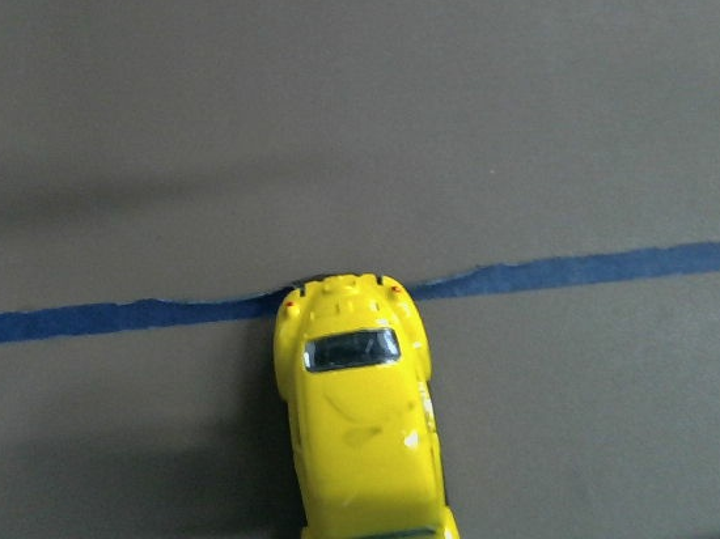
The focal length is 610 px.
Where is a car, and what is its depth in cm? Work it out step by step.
Location: (351, 342)
Edge pixels: (289, 423), (430, 400)
Span in pixels = √((430 − 289)² + (423 − 400)²) = 143 px
Physical span ≈ 4.0 cm
Distance = focal length × physical span / span in pixels = 610 × 4.0 / 143 = 17.1 cm
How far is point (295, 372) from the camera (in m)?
0.17
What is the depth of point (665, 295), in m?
0.20
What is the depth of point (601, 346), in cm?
20.0
